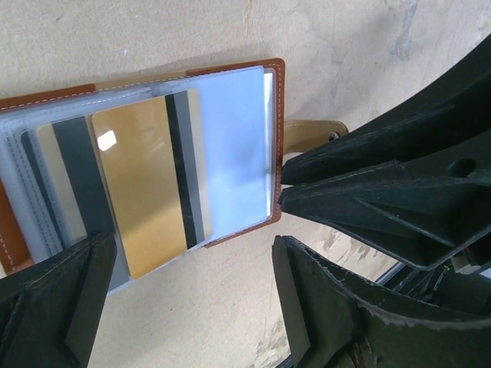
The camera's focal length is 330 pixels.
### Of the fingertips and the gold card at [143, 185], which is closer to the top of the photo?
the gold card at [143, 185]

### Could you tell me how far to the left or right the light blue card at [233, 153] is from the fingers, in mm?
21 mm to the right

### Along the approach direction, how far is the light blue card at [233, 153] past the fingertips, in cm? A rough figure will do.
5 cm

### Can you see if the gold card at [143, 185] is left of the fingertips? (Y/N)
Y

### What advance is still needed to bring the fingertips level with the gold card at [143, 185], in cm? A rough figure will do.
2 cm

